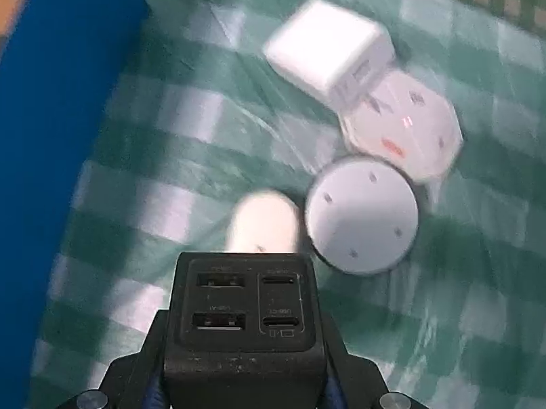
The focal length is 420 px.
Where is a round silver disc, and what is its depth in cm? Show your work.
Position in the image: (361, 214)
Endpoints: (361, 156), (361, 275)
Apparent span = 275 − 156 = 119 px
Actual span ≈ 5.9 cm
Depth = focal length × actual span ÷ apparent span = 420 × 5.9 ÷ 119 = 20.8 cm
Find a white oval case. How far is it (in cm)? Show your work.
Position in the image: (265, 221)
Endpoints: (229, 221), (301, 221)
Apparent span = 301 − 229 = 72 px
Actual span ≈ 3.6 cm
Depth = focal length × actual span ÷ apparent span = 420 × 3.6 ÷ 72 = 21.0 cm
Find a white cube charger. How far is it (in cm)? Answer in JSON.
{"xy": [329, 55], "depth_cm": 19.1}
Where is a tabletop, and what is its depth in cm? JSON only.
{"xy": [532, 296], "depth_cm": 21.3}
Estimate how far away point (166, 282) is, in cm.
23.9
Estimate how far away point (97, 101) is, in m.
0.232
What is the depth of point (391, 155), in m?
0.208
